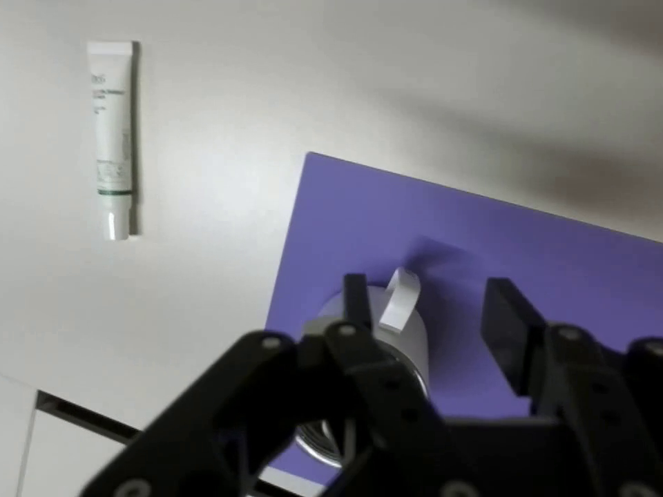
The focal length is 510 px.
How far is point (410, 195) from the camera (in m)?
0.35
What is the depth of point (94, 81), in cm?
35.1
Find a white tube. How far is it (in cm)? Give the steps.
Position in the image: (108, 52)
Endpoints: (110, 42), (110, 239)
Apparent size = 239 - 42 = 197 px
Actual size ~ 13.9 cm
Distance from the camera = focal length * actual size / apparent size = 510 * 13.9 / 197 = 36.0 cm
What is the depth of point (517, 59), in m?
0.32
